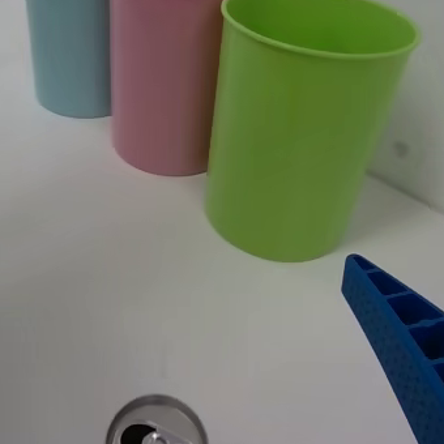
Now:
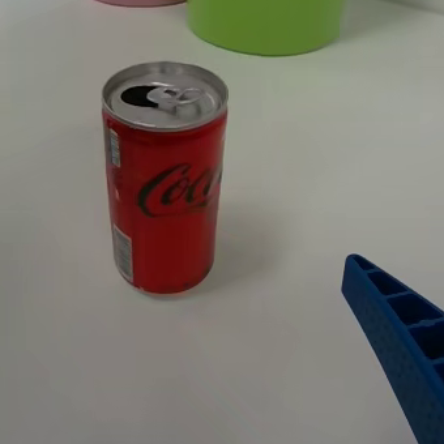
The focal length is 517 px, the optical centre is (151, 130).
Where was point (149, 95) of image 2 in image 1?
out of view
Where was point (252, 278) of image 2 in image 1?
out of view
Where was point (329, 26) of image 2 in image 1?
[334, 238]
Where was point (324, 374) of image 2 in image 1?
out of view
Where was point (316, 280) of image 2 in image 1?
out of view
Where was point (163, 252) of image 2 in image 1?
out of view
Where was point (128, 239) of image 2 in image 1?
out of view
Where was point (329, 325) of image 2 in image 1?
out of view
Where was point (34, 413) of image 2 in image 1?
out of view
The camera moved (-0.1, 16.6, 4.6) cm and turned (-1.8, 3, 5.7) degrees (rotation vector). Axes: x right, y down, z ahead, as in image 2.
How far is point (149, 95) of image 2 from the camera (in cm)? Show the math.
In image 1: out of view, so can't triangulate
Depth by eye ~ 21.6 cm
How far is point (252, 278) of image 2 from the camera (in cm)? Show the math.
In image 1: out of view, so can't triangulate
Depth by eye ~ 25.9 cm
